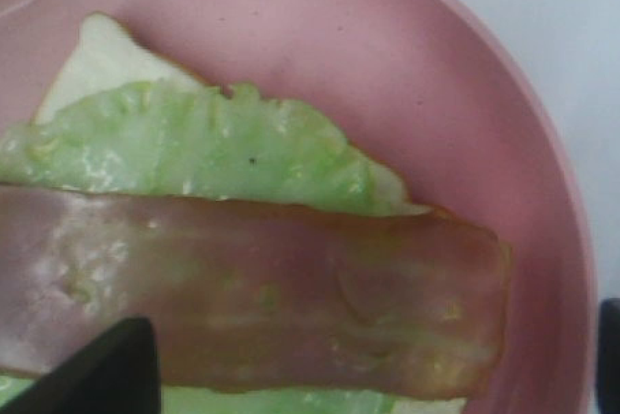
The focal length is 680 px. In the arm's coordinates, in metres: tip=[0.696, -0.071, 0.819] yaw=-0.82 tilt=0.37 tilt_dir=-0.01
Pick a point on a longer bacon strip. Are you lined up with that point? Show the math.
Longer bacon strip: at (261, 295)
Spot straight below the gripper: (324, 299)
Offset right in the picture: about -0.014 m
Offset up in the picture: about 0.001 m
Picture right, in the arm's axes = (cos(yaw), sin(yaw)) = (cos(-0.82), sin(-0.82)) = (0.682, -0.731)
Picture up, in the arm's axes = (-sin(yaw), cos(yaw)) = (0.731, 0.682)
Move = offset right * picture right + offset up * picture up = -0.014 * (0.682, -0.731) + 0.001 * (0.731, 0.682) = (-0.009, 0.011) m
New position = tip + move = (0.696, -0.071) + (-0.009, 0.011) = (0.687, -0.060) m
Length of the move = sqrt((-0.009)^2 + 0.011^2) = 0.014 m
Lined up (within 0.02 m)? 0.014 < 0.02, so yes
